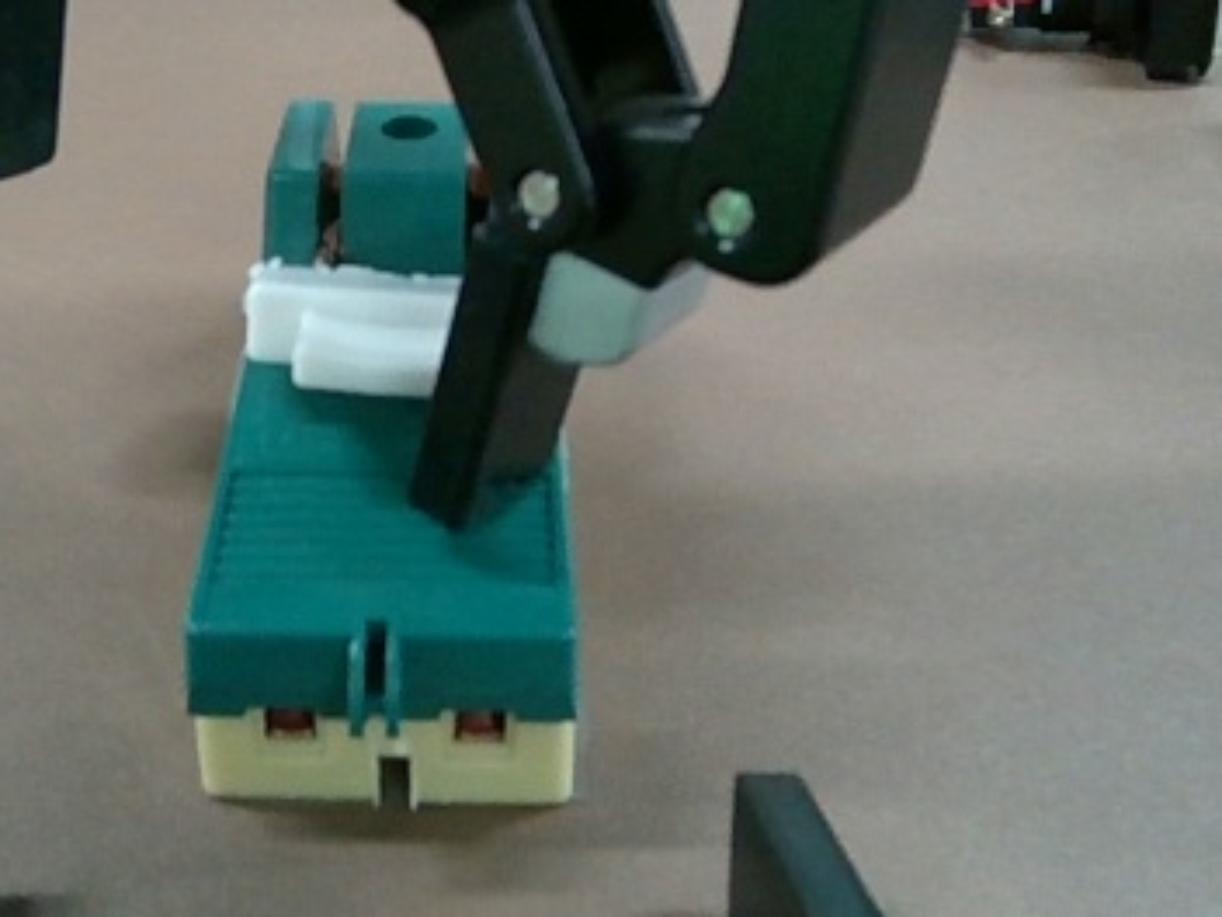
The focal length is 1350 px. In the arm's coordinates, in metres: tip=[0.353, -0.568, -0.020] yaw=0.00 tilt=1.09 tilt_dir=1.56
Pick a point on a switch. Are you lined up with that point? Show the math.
Switch: at (387, 581)
Going straight down, the gripper lands at: (339, 857)
Gap right in the picture: about 0.007 m
Gap up in the picture: about 0.006 m
Picture right, in the arm's axes = (cos(yaw), sin(yaw)) = (cos(0.00), sin(0.00)) = (1.000, 0.000)
Picture up, in the arm's axes = (-sin(yaw), cos(yaw)) = (0.000, 1.000)
Move = gap right * picture right + gap up * picture up = 0.007 * (1.000, 0.000) + 0.006 * (0.000, 1.000) = (0.007, 0.006) m
Goal = tip + move = (0.353, -0.568) + (0.007, 0.006) = (0.360, -0.562) m
Length of the move = sqrt(0.007^2 + 0.006^2) = 0.009 m
Lined up (within 0.02 m)? 0.009 < 0.02, so yes
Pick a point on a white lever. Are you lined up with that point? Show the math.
White lever: at (348, 331)
Going straight down, the gripper lands at: (339, 857)
Gap right in the picture: about 0.002 m
Gap up in the picture: about 0.033 m
Picture right, in the arm's axes = (cos(yaw), sin(yaw)) = (cos(0.00), sin(0.00)) = (1.000, 0.000)
Picture up, in the arm's axes = (-sin(yaw), cos(yaw)) = (0.000, 1.000)
Move = gap right * picture right + gap up * picture up = 0.002 * (1.000, 0.000) + 0.033 * (0.000, 1.000) = (0.002, 0.033) m
Goal = tip + move = (0.353, -0.568) + (0.002, 0.033) = (0.355, -0.535) m
Length of the move = sqrt(0.002^2 + 0.033^2) = 0.033 m
Lined up (within 0.02 m)? 0.033 >= 0.02, so no
